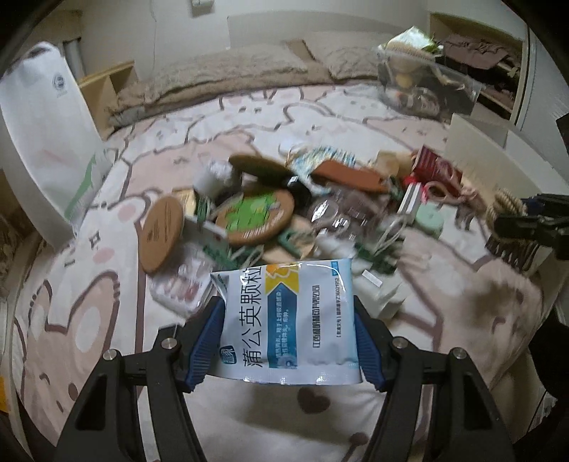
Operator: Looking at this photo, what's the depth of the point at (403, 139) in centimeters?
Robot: 41.1 cm.
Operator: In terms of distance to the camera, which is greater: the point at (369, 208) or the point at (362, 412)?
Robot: The point at (369, 208).
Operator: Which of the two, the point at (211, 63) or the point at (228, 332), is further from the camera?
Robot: The point at (211, 63).
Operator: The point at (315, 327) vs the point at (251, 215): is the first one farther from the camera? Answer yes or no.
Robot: No.
